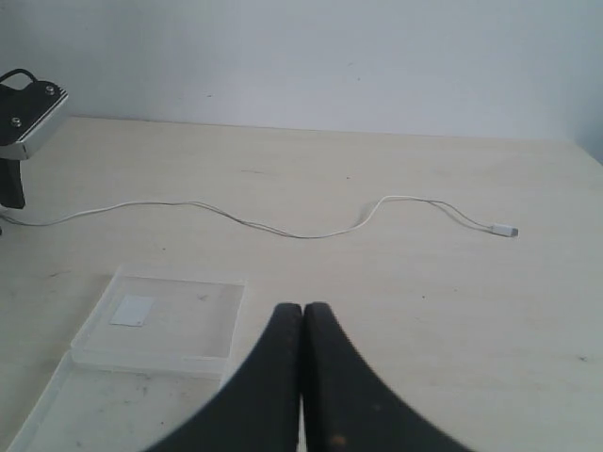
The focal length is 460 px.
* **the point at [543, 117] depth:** 67.3 centimeters
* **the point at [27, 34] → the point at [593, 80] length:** 76.3 centimeters
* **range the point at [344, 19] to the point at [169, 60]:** 24.2 centimeters
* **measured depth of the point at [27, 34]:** 62.2 centimeters
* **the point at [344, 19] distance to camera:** 60.0 centimeters
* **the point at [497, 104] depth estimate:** 66.2 centimeters
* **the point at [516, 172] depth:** 60.9 centimeters
